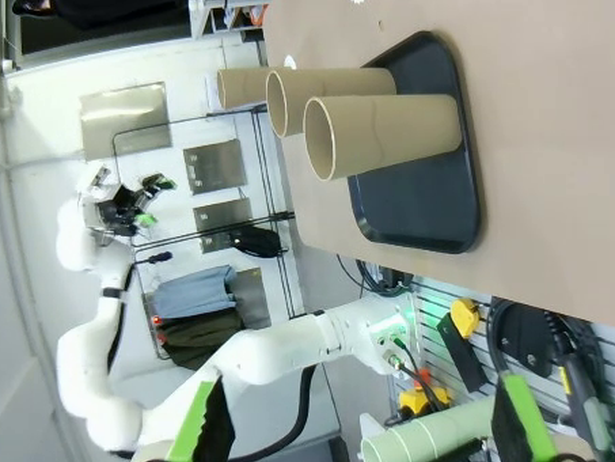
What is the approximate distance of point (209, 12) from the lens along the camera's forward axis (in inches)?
131.94

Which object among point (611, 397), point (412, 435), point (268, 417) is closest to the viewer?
point (611, 397)

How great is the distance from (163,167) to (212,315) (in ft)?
4.475

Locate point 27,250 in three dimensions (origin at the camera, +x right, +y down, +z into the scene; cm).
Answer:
(-251.0, 15.1, 392.8)

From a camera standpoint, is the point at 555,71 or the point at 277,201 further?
the point at 277,201

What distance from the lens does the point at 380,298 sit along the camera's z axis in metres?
1.071

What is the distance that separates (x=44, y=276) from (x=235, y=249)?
1787 mm

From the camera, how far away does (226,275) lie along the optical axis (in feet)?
14.110

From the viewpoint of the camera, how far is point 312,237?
1.116 m

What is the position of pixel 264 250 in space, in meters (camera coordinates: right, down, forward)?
(-0.378, 0.169, 4.254)

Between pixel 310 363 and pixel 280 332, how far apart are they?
0.097 meters

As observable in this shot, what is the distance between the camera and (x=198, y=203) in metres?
4.327

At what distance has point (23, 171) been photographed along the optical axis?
3906mm

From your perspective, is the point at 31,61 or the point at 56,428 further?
the point at 31,61

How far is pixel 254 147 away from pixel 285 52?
3.473 meters

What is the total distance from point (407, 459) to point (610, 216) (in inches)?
19.99

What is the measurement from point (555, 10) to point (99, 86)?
4424mm

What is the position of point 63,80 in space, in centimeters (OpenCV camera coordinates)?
(-224.4, -136.9, 398.7)

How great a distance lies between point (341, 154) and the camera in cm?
45.9

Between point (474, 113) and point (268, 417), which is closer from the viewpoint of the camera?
point (474, 113)

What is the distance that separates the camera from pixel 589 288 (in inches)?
14.90

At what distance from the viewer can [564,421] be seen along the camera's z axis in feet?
2.020

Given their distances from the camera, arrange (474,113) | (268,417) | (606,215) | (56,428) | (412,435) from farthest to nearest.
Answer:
1. (268,417)
2. (56,428)
3. (412,435)
4. (474,113)
5. (606,215)
